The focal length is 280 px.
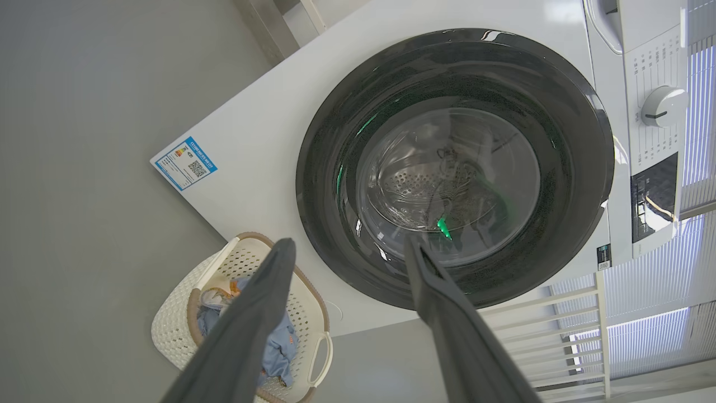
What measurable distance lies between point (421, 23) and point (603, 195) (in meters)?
0.352

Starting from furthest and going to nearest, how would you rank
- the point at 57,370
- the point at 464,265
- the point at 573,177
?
the point at 464,265
the point at 573,177
the point at 57,370

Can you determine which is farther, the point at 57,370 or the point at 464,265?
the point at 464,265

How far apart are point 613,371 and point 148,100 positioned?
335.9cm

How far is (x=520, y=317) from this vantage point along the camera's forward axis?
1711 mm

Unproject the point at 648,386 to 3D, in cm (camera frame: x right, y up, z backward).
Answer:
(236.2, -151.5, -204.0)

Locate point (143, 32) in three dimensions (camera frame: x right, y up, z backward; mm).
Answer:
(-467, 365, -591)

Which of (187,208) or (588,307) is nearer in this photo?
(187,208)

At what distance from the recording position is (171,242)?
0.483 m

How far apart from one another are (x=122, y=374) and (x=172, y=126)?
0.446 meters

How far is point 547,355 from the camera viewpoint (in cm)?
191.3

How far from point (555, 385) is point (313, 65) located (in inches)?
116.14

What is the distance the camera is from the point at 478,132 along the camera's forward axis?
0.416 meters

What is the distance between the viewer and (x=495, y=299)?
1.637ft

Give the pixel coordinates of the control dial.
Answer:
(662,106)

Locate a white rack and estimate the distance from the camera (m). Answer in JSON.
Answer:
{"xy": [559, 330], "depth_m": 1.757}

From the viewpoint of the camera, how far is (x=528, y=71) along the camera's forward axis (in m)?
0.325

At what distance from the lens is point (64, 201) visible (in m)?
0.367

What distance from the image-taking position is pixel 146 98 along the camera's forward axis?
1.779 feet
